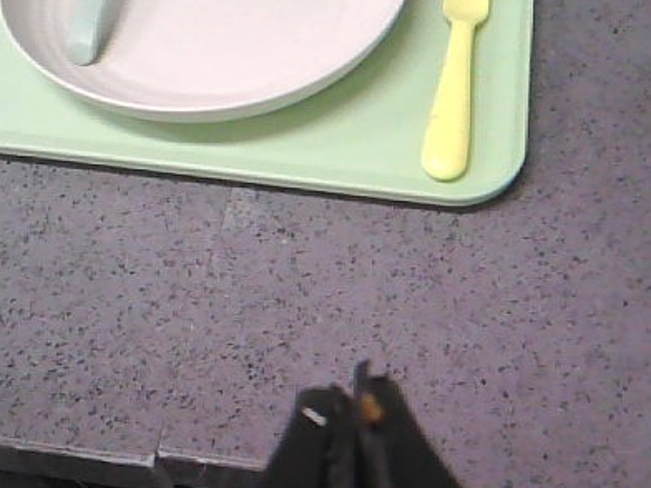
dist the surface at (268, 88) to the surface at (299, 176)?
6.6 cm
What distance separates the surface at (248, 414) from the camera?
33.5 cm
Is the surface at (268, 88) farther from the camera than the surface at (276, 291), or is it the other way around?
the surface at (268, 88)
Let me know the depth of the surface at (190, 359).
35.0 cm
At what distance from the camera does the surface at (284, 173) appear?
40.0 cm
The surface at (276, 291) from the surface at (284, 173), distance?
6.6 cm
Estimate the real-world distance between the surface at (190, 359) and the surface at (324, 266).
7.3 cm
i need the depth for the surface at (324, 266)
37.2 cm
